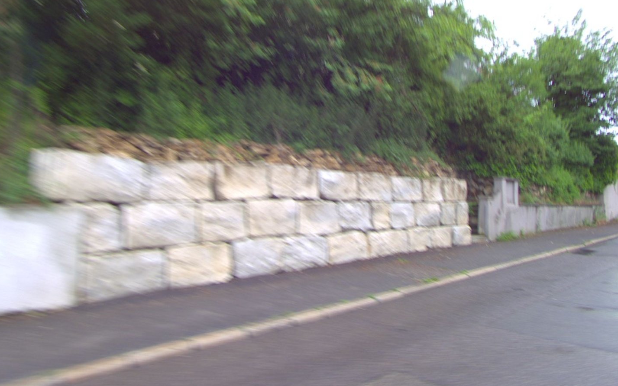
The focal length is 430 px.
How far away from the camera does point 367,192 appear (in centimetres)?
1059

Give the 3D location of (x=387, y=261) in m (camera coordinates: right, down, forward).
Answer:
(1.76, 1.49, 9.87)

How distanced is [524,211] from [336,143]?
9.29 metres

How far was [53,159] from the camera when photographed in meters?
5.70

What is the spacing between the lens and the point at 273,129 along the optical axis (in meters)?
9.70

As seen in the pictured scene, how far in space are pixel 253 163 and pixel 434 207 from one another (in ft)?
20.5

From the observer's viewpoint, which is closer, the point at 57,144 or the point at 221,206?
the point at 57,144

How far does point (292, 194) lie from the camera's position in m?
8.81

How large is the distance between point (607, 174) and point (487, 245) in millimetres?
16688

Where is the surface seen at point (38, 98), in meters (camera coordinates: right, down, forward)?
(-4.42, -1.48, 6.76)

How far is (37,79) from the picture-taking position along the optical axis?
6.58 m

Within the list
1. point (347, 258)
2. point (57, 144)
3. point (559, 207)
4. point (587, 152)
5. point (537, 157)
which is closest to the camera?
point (57, 144)

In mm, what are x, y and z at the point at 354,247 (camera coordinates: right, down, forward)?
(1015, 1183, 9816)

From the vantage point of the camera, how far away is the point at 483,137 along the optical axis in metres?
17.3

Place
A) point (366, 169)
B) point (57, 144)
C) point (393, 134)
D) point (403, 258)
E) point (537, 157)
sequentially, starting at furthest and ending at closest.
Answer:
point (537, 157) > point (393, 134) > point (366, 169) > point (403, 258) > point (57, 144)

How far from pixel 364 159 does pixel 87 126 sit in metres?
6.25

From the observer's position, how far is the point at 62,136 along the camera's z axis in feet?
20.8

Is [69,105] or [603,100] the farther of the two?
[603,100]

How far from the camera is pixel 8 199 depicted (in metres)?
4.97

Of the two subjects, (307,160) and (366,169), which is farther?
(366,169)

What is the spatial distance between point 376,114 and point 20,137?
8.65m

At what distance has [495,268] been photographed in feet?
31.0

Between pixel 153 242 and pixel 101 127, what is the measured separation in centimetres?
240
